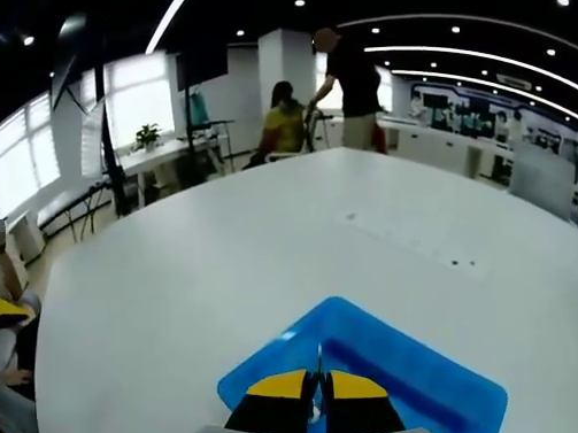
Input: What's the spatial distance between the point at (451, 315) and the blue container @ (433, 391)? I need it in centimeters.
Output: 11.2 cm
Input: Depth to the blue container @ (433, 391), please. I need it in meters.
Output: 0.123 m
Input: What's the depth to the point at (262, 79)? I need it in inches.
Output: 151.1 in
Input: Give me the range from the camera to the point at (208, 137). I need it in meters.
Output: 2.172 m
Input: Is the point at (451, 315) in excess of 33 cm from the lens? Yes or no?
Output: No
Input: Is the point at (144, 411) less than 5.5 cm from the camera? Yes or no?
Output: No
